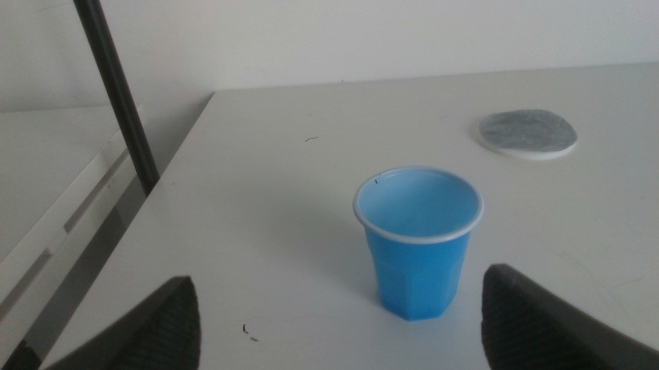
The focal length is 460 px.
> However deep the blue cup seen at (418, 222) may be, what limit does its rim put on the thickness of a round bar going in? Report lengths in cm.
6.3
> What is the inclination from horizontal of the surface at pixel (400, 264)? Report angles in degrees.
79
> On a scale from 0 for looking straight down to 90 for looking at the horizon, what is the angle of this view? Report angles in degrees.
57
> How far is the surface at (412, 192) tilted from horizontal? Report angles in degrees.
87
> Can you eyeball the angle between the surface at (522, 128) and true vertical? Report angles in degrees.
89
